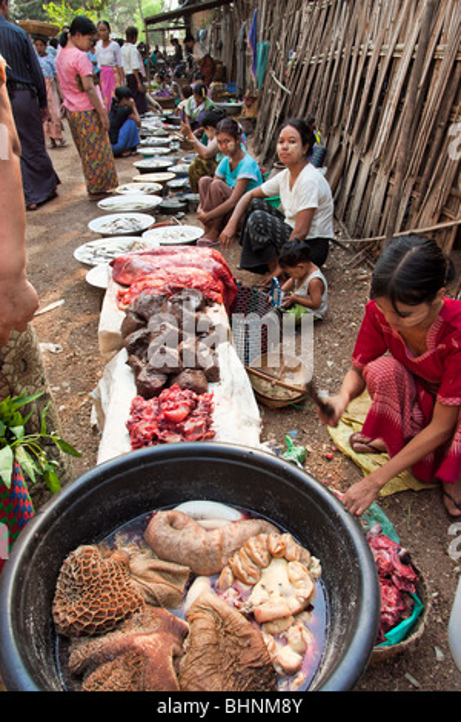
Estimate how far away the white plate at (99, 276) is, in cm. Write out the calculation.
Edges: (101, 263), (101, 289)
True size ~ 25.3 cm
Size in pixels = 289 - 263 = 26 px
Focal length ~ 470 px
Distance = focal length * true size / size in pixels = 470 * 25.3 / 26 = 457.3 cm
